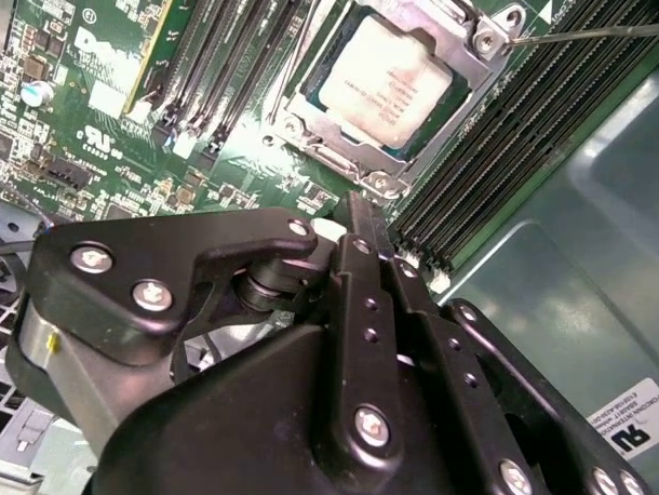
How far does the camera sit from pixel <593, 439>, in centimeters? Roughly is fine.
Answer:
Approximately 9 cm.
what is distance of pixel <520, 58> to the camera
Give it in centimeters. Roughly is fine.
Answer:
Around 18 cm.
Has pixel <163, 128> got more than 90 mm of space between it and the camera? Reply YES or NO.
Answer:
YES
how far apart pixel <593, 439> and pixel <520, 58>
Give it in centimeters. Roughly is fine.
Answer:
I get 15 cm.
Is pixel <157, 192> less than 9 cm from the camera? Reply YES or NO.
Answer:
NO
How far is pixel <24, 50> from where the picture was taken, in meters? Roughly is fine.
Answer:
Pixel <24, 50> sits about 0.17 m away.
